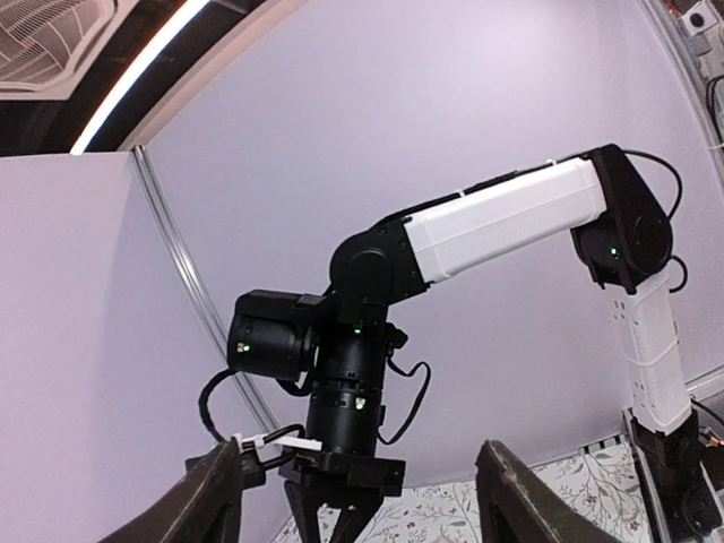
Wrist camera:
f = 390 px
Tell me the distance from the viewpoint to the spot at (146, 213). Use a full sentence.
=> The distance between the lens and the spot at (146, 213) is 79 cm.
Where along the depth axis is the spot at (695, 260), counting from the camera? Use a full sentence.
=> The camera is separated from the spot at (695, 260) by 46 cm.
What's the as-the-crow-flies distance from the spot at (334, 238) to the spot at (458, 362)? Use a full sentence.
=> The 3D distance between the spot at (334, 238) and the spot at (458, 362) comes to 31 cm.
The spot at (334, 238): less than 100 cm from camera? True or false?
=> True
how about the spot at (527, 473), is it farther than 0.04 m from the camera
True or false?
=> True
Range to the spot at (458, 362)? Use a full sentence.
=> Seen from the camera, the spot at (458, 362) lies at a depth of 65 cm.
